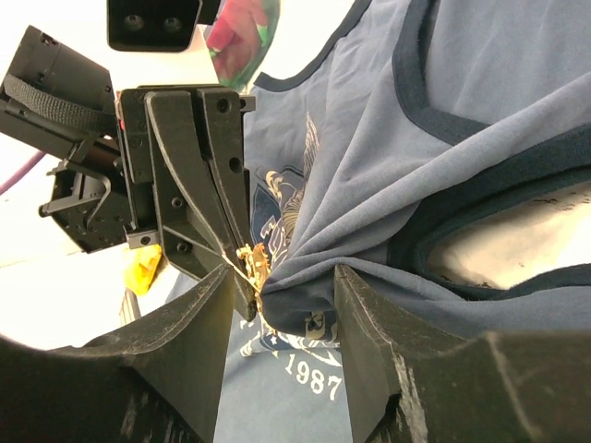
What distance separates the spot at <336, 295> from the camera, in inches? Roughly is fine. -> 5 in
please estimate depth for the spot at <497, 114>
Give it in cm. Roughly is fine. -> 18 cm
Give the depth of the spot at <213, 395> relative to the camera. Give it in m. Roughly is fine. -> 0.11 m
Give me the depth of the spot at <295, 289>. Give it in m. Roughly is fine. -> 0.15 m
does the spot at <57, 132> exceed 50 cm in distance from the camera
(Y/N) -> N
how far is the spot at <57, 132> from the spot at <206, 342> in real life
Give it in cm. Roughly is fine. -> 22 cm
